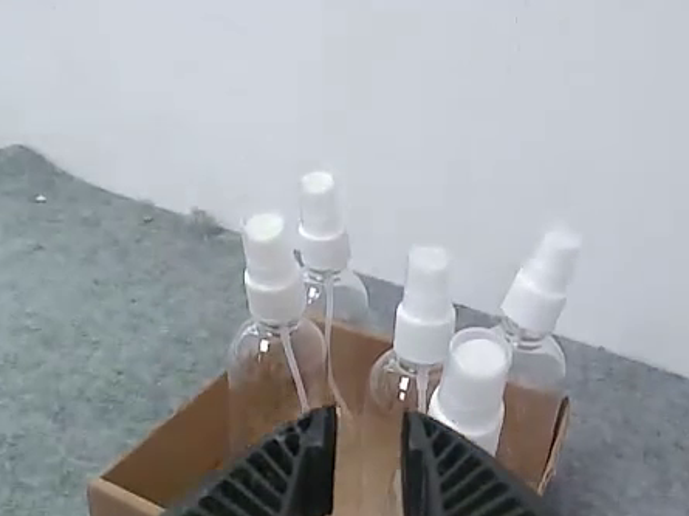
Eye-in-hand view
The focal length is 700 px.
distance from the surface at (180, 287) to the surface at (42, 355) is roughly 4 inches
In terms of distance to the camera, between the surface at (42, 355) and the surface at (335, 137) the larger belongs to the surface at (335, 137).
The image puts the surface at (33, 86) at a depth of 27 inches.
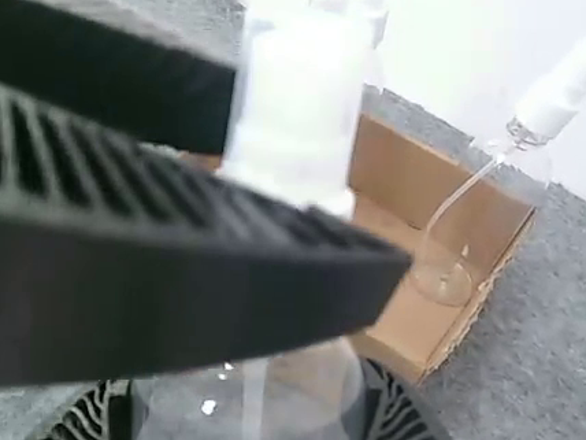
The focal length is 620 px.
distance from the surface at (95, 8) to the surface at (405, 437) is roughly 3 inches
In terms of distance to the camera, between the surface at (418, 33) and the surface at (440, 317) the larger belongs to the surface at (418, 33).
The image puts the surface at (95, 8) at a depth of 4 inches.
